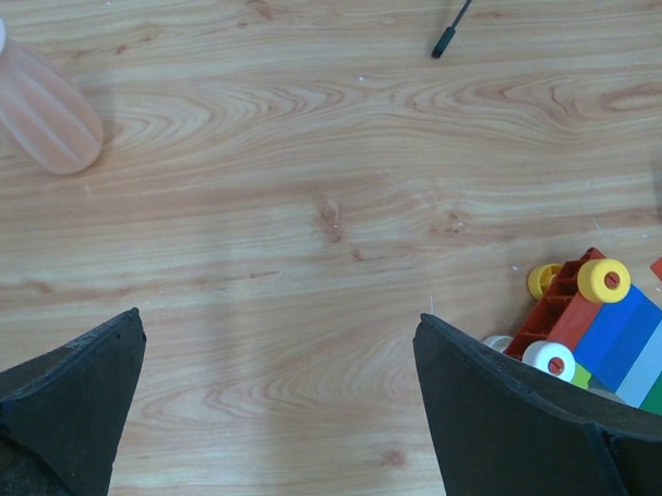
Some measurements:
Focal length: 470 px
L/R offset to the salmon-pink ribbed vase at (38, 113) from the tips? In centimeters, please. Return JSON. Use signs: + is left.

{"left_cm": 13.8}

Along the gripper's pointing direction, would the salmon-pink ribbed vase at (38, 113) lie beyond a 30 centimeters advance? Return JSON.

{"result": false}

